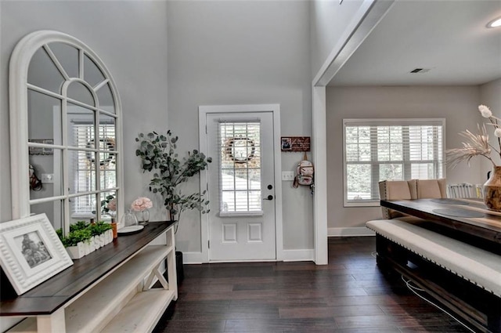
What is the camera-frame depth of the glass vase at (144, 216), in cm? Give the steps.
Opposite edges: (144, 209), (144, 225)
Actual size across the line of sight: about 14.6 cm
Size in pixels = 225 - 209 = 16 px
Focal length: about 230 px
Distance = focal length * actual size / size in pixels = 230 * 14.6 / 16 = 209.9 cm
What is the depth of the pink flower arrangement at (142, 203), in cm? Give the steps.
Opposite edges: (130, 205), (152, 202)
Actual size across the line of sight: about 19.4 cm
Size in pixels = sqrt((152 - 130)^2 + (205 - 202)^2) = 22 px
Distance = focal length * actual size / size in pixels = 230 * 19.4 / 22 = 202.8 cm
